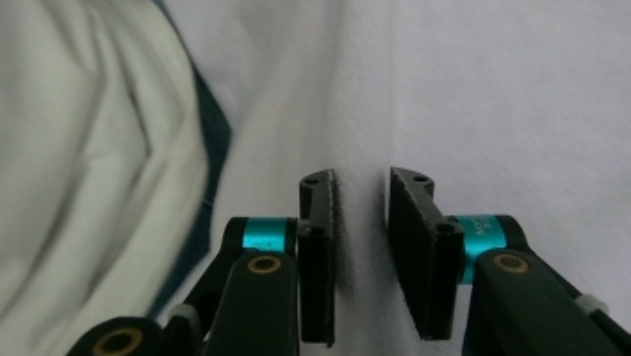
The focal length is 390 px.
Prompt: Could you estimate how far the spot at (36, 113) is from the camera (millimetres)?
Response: ~172 millimetres

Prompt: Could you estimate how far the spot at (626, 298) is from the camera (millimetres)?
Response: ~132 millimetres

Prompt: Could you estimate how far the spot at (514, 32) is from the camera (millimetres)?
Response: ~162 millimetres

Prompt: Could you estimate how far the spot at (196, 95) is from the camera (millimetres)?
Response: ~254 millimetres

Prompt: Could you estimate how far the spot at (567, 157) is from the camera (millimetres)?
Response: ~150 millimetres

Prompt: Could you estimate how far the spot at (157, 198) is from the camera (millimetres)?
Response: ~200 millimetres

